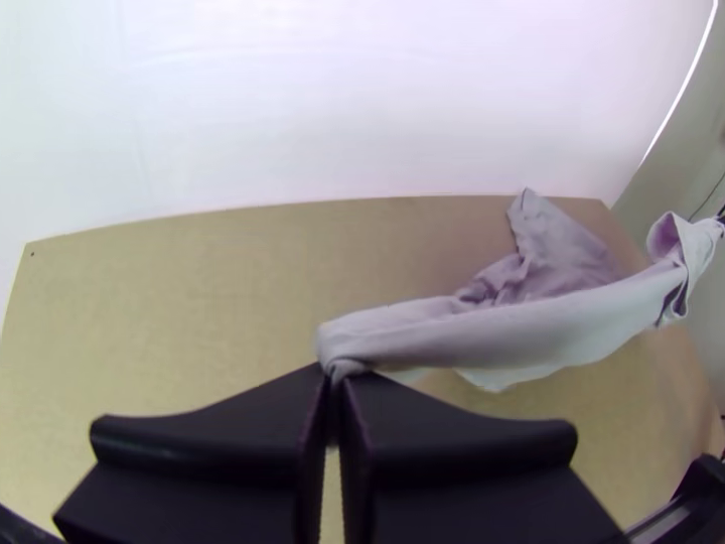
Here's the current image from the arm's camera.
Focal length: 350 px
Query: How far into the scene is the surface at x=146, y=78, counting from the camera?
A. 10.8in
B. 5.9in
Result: A
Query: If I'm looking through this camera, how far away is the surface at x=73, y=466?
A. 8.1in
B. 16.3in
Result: A
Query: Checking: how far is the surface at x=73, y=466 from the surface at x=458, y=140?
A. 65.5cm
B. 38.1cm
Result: A
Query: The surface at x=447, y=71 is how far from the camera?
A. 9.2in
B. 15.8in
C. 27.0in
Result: B
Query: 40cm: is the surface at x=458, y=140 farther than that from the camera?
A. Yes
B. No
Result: A
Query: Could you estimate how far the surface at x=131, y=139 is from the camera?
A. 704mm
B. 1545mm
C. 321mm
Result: C
